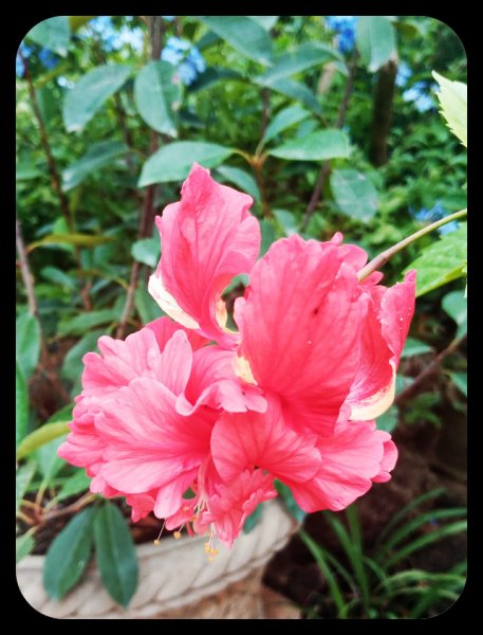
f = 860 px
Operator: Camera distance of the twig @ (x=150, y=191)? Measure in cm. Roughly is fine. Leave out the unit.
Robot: 56
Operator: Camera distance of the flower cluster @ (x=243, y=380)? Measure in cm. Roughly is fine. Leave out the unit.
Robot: 30
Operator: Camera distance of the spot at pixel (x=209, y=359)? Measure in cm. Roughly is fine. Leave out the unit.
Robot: 31
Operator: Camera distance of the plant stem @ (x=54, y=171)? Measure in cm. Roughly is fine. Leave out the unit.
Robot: 60
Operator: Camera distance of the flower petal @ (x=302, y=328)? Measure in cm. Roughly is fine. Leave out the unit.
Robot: 29
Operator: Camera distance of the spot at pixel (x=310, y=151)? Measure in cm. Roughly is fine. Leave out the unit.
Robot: 47
